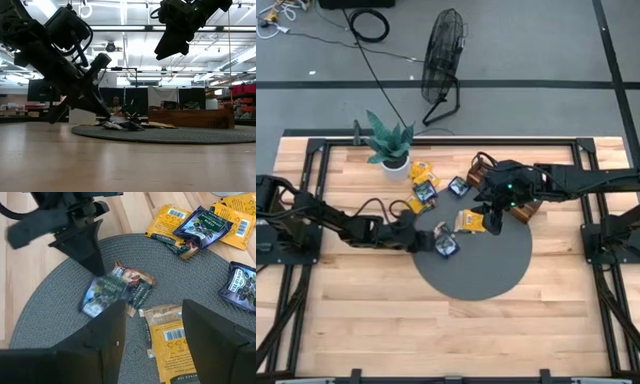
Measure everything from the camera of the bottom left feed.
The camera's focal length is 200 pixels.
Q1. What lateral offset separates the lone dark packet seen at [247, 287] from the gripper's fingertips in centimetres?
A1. Right: 13.7 cm.

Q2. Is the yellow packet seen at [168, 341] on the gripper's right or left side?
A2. Right.

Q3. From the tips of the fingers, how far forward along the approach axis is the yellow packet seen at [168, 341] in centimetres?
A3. 11.5 cm.

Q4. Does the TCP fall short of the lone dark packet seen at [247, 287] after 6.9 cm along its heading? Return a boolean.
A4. True

